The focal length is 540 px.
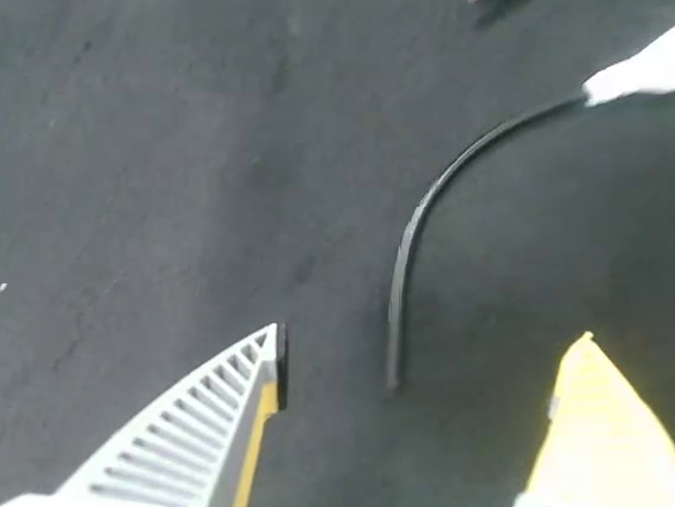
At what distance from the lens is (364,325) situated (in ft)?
0.596

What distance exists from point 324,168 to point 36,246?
0.104 m

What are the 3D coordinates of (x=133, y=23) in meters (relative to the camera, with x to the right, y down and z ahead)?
(-0.074, -0.083, 0.195)

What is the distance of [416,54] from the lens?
0.633ft

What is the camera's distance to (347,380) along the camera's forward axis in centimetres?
17.9

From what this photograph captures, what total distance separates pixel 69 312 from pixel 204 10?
11.7 cm

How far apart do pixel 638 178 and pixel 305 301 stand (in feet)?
0.390

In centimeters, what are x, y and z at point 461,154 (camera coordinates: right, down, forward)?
(4.2, -3.4, 18.8)

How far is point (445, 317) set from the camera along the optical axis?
0.182 metres

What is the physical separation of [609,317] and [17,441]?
20.0cm

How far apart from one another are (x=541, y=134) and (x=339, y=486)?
0.135 meters

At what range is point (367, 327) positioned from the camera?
18.2cm

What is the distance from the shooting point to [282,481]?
0.575 ft

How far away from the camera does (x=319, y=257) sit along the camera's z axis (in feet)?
0.606

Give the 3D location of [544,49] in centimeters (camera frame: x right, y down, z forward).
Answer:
(7.1, -7.0, 19.3)

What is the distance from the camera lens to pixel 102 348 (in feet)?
0.593

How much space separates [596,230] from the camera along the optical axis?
0.610 ft

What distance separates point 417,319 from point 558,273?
0.160 ft
